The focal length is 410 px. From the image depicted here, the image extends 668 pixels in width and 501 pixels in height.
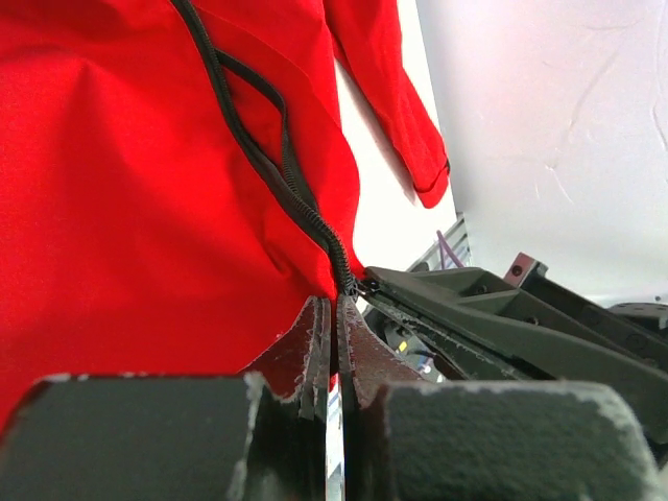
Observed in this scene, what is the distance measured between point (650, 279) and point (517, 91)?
373 mm

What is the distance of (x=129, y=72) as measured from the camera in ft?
0.632

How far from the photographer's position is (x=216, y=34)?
184mm

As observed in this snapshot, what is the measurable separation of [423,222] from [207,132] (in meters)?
0.476

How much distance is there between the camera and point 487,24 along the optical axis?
630 millimetres

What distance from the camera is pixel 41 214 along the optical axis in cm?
17.5

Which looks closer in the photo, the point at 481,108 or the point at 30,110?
the point at 30,110

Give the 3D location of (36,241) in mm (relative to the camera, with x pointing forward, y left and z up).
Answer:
(173, 127, 6)

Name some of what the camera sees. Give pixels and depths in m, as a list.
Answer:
- zipper (273, 172): 0.158 m

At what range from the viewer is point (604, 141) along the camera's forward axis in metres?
0.608

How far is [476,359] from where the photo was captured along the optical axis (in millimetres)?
167

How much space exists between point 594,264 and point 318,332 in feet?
2.400

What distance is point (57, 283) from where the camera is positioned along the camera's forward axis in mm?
174

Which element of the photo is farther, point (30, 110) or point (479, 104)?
point (479, 104)

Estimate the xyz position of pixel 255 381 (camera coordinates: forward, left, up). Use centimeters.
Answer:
(3.4, 0.7, -1.1)

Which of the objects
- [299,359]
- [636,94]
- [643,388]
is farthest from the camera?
[636,94]

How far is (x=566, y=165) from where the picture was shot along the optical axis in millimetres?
648

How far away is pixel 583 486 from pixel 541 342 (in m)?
0.146
